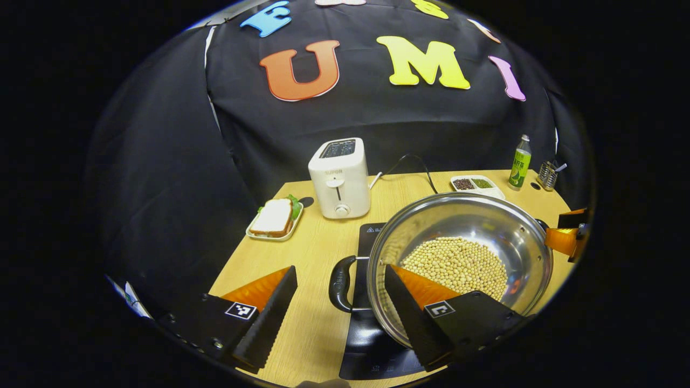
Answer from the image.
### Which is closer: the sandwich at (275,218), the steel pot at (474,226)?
That would be the steel pot.

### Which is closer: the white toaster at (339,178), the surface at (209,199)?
That would be the white toaster at (339,178).

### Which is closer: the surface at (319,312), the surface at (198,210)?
That would be the surface at (319,312).

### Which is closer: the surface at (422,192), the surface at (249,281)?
That would be the surface at (249,281).

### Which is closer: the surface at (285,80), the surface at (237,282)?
That would be the surface at (237,282).

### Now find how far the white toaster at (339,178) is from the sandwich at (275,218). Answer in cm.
My estimate is 18.5 cm.

